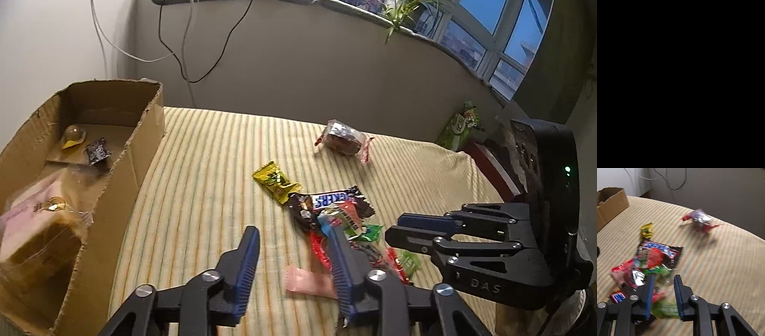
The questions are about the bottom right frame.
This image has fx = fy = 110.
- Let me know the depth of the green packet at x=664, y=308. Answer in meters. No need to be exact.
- 0.14m.
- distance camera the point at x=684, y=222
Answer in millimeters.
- 237mm.
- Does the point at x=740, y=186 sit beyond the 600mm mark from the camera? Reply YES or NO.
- NO.
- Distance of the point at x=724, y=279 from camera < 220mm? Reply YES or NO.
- YES.
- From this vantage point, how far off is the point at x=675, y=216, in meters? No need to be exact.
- 0.25m.
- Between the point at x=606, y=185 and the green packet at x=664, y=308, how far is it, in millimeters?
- 553mm.
